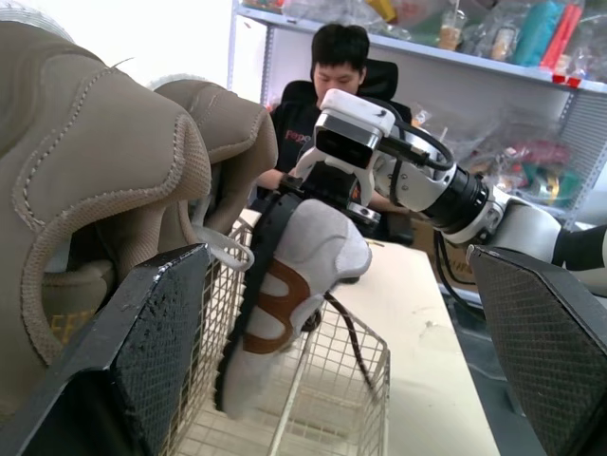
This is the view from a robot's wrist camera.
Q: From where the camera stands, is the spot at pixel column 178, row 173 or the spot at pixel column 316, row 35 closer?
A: the spot at pixel column 178, row 173
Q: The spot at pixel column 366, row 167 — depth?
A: 27 centimeters
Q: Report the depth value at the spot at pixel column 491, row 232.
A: 34 centimeters
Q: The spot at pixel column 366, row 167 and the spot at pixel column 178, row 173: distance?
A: 18 centimeters
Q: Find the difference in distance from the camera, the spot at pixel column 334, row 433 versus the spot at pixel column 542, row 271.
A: 28 centimeters
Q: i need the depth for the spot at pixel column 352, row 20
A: 129 centimeters
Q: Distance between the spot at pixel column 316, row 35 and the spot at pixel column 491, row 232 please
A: 91 centimeters
